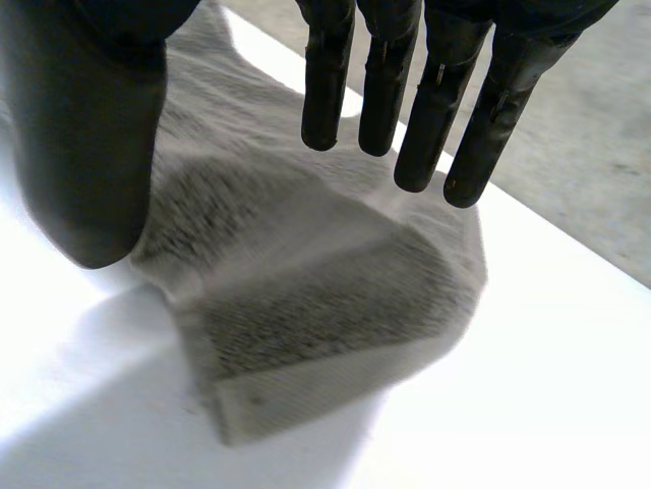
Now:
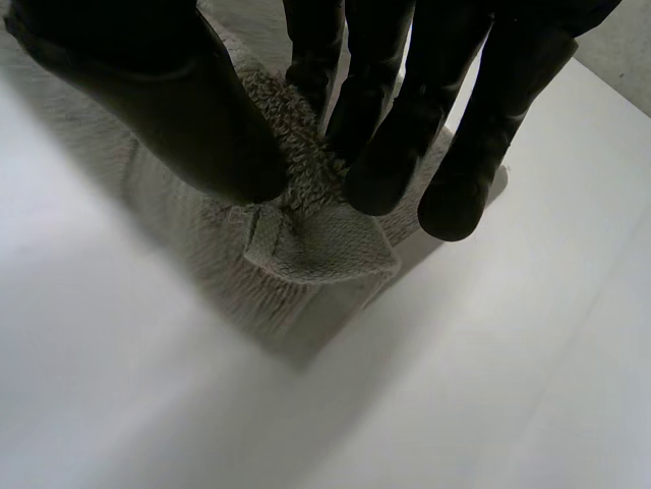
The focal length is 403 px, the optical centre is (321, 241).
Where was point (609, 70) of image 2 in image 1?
[549, 209]
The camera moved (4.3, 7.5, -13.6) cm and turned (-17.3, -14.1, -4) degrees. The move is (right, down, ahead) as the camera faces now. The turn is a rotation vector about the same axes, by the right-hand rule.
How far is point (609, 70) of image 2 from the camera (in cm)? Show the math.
Match in image 1: (549, 209)
Lens distortion: small
Without the rotation = (549, 209) rotated by (17.3, 14.1, 4) degrees = (739, 83)
Disparity in x = 739 - 609 = 130 px
Pixels from centre = 739 - 321 = 418 px
Depth = (focal length * move right - pixels from centre * move ahead) / disparity = (403 * 4.3 - 418 * (-13.6)) / 130 = (1732.9 - (-5684.8)) / 130 = 7417.7 / 130 = 57.1 cm
